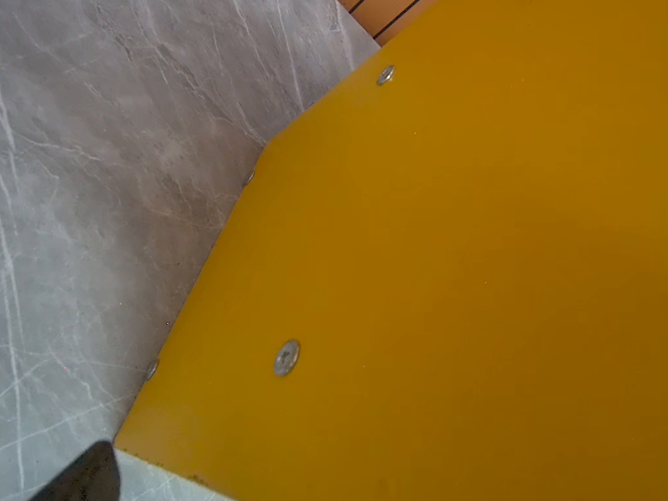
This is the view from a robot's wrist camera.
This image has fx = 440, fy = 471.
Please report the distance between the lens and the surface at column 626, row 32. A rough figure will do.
10 centimetres.
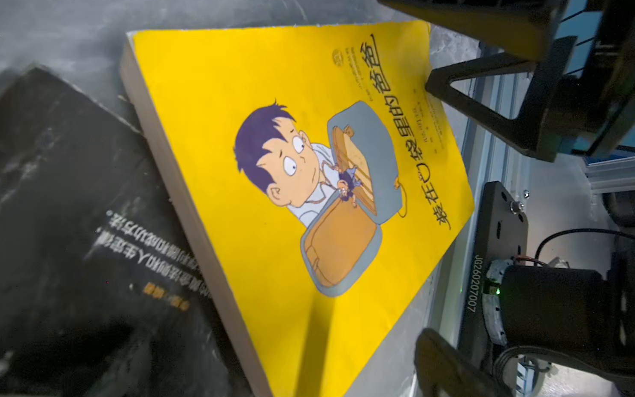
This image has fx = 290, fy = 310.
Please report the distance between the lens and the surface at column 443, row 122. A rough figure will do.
23 centimetres.
